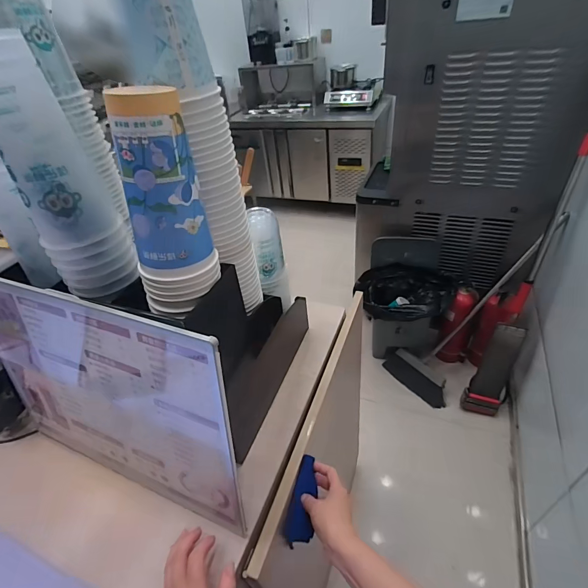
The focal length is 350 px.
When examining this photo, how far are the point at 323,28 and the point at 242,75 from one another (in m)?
0.61

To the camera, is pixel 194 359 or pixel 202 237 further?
pixel 202 237

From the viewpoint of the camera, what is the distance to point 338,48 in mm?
2292

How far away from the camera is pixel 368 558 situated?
415 mm

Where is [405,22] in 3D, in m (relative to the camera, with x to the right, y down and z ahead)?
(0.332, -0.812, 1.045)

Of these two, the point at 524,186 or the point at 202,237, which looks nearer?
the point at 202,237

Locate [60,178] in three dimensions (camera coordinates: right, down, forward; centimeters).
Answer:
(-22.6, -11.2, 33.8)

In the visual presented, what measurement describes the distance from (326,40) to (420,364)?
6.977 ft

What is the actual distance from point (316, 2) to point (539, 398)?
97.14 inches

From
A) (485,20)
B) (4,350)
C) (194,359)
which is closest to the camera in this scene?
(194,359)

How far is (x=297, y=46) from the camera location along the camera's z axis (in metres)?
2.29

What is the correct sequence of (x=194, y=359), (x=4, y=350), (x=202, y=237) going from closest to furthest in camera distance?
1. (x=194, y=359)
2. (x=202, y=237)
3. (x=4, y=350)

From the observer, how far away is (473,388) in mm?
1384

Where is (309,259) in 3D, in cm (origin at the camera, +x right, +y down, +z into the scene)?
(11.5, -26.7, 267.5)

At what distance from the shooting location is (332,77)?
7.414ft

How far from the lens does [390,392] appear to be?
159.1 cm

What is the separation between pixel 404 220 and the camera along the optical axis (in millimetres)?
1457

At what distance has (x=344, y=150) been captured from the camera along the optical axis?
2.21 m

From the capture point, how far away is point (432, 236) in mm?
1447

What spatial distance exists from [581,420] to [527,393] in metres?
0.31

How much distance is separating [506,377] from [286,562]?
99.0 centimetres

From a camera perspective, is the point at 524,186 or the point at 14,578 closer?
the point at 524,186

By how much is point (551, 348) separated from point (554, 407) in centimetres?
18.6
